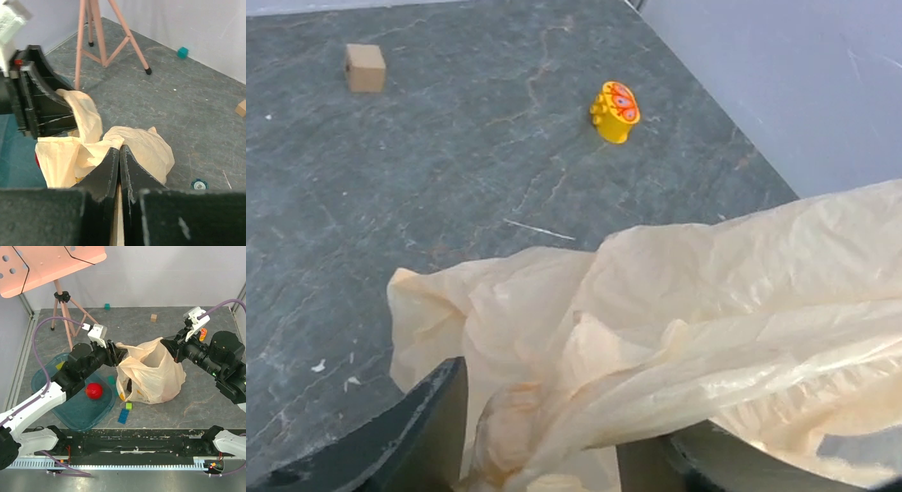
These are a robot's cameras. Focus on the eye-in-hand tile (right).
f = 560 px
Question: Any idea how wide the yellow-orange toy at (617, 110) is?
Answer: about 0.054 meters

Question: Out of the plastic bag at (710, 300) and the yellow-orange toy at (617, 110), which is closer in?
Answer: the plastic bag

